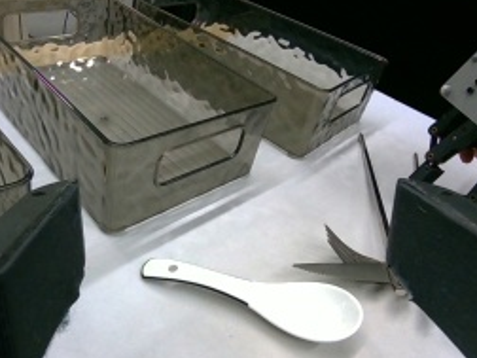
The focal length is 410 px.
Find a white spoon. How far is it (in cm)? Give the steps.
Location: (315, 309)
Opposite edges: (142, 268), (361, 323)
Size in the image = √((361 − 142)² + (323 − 268)²) = 226 px
Real size ≈ 13.5 cm
Depth = focal length × real size / size in the image = 410 × 13.5 / 226 = 24.5 cm
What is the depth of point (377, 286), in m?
0.29
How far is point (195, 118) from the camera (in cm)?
40.8
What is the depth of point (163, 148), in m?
0.26
